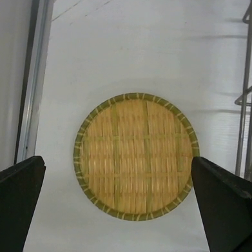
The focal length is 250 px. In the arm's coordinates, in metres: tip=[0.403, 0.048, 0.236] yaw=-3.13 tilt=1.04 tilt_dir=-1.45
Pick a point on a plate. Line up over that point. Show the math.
Plate: at (135, 156)
Spot straight below the gripper: (154, 165)
Offset right in the image ≈ -0.026 m
Offset up in the image ≈ 0.014 m
Image right, in the arm's axes = (cos(yaw), sin(yaw)) = (cos(-3.13), sin(-3.13)) = (-1.000, -0.012)
Image up, in the arm's axes = (-sin(yaw), cos(yaw)) = (0.012, -1.000)
Move = offset right × image right + offset up × image up = -0.026 × (-1.000, -0.012) + 0.014 × (0.012, -1.000) = (0.026, -0.014) m
Target = tip + move = (0.403, 0.048) + (0.026, -0.014) = (0.429, 0.034) m
Length of the move = √(0.026² + (-0.014)²) = 0.030 m
Lined up already (within 0.02 m)? 0.030 ≥ 0.02, so no
